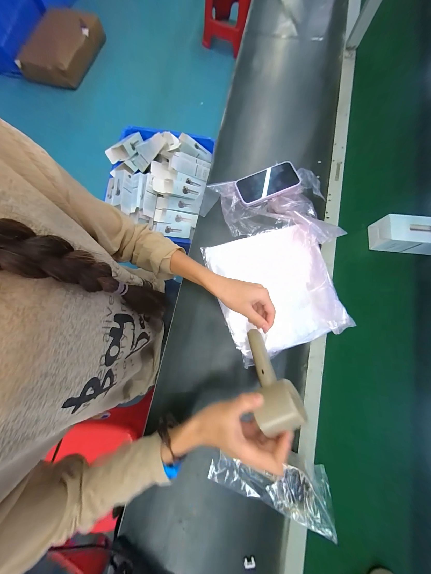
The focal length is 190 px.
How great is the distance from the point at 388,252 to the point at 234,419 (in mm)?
498

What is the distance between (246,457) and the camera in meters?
0.234

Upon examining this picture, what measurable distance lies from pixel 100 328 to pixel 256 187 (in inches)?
17.73

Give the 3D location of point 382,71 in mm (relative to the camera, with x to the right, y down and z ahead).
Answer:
(816, -1052, 924)

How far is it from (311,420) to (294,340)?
5.74 inches

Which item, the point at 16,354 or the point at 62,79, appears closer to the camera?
the point at 16,354

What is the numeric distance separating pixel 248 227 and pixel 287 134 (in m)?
0.384

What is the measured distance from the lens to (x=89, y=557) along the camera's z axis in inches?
34.24

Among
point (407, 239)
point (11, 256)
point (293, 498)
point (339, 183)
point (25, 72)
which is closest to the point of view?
point (11, 256)

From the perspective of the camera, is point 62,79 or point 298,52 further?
point 62,79

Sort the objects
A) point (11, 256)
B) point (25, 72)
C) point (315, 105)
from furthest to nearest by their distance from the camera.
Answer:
1. point (25, 72)
2. point (315, 105)
3. point (11, 256)

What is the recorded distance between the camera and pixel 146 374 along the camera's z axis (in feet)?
1.635

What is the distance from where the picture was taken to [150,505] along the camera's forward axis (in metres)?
0.386

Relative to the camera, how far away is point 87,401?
23.8 centimetres

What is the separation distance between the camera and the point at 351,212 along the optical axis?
1.626 m

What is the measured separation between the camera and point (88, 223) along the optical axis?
11.29 inches

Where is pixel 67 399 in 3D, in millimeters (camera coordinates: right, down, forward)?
(-162, 123, 207)

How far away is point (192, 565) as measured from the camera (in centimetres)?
34.7

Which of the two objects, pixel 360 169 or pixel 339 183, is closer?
pixel 339 183

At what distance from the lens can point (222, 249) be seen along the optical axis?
0.447 m

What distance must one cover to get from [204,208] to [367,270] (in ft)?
1.394

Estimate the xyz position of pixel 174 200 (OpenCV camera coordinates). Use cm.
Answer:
(-19.2, -40.9, 89.9)

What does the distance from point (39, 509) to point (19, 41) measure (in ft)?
7.422
